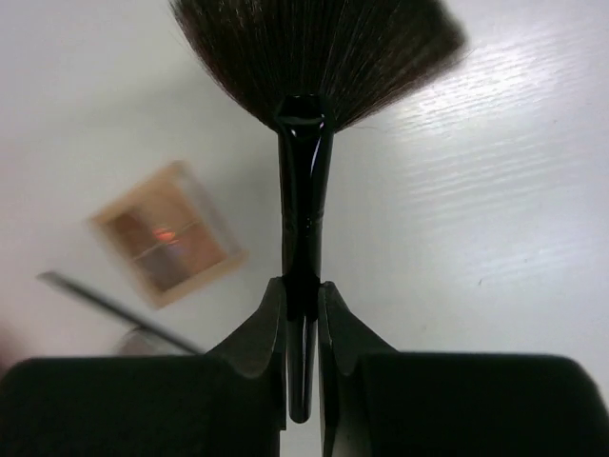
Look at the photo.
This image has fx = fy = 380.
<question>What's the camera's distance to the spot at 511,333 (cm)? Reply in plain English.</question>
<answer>The spot at 511,333 is at a depth of 21.1 cm.</answer>
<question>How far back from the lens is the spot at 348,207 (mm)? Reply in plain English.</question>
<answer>Measured from the camera, the spot at 348,207 is 196 mm away.</answer>
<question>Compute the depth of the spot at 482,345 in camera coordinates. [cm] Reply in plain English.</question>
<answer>From where the picture was taken, the spot at 482,345 is about 21.6 cm away.</answer>
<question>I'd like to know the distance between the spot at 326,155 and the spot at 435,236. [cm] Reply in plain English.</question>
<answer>Going straight from the spot at 326,155 to the spot at 435,236 covers 10.0 cm.</answer>
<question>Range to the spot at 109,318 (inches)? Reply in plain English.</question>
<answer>The depth of the spot at 109,318 is 9.4 in.</answer>
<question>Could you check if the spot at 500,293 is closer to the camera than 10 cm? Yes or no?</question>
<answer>No.</answer>
